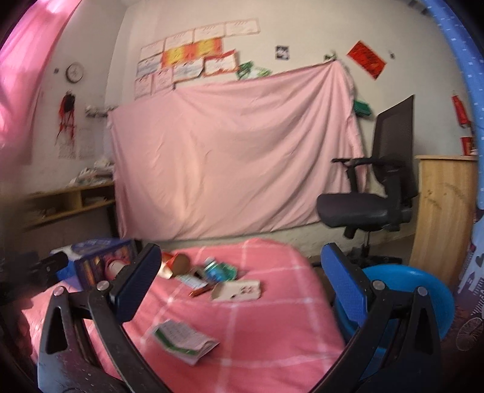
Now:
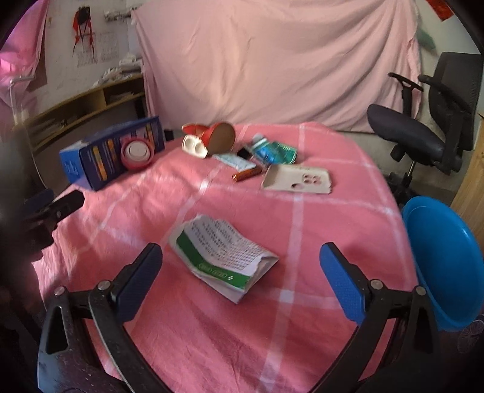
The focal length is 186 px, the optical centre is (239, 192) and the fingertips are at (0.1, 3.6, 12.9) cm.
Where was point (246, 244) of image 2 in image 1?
[198, 335]
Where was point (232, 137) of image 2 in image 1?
[189, 263]
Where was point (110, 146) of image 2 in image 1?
[97, 261]
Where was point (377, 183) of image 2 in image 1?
[302, 280]
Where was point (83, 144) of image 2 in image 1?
[75, 255]
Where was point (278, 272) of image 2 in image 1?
[219, 349]
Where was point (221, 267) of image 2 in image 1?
[183, 347]
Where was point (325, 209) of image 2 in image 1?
[253, 310]
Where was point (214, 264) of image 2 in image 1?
[179, 346]
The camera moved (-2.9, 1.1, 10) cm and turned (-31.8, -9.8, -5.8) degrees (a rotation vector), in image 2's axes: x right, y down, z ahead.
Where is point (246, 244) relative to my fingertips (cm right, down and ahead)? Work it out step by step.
Same point in image 1: (198, 335)
Lens distortion: too large to triangulate
Depth by eye ≈ 13.4 cm
Right of the camera = (x - centre x) * depth / focal length = (246 - 239) * 13.4 / 186 = 0.5 cm
Down from the camera = (y - centre y) * depth / focal length = (244 - 192) * 13.4 / 186 = 3.7 cm
Offset = (right, down, depth) - fingertips = (0.5, 3.7, 13.4) - (0.1, 3.6, 12.9) = (0.4, 0.1, 0.5) cm
Would closing now pinch that exact spot? yes
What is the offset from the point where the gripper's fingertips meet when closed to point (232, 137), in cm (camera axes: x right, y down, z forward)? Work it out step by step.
Same point in image 1: (189, 263)
Lens distortion: too large to triangulate
Depth by eye ≈ 26.9 cm
Right of the camera ≈ -1.0 cm
Down from the camera ≈ -8.2 cm
Offset = (right, down, depth) - fingertips = (-1.0, -8.2, 26.9) - (0.1, 3.6, 12.9) = (-1.1, -11.8, 14.0) cm
Would closing now pinch that exact spot? no
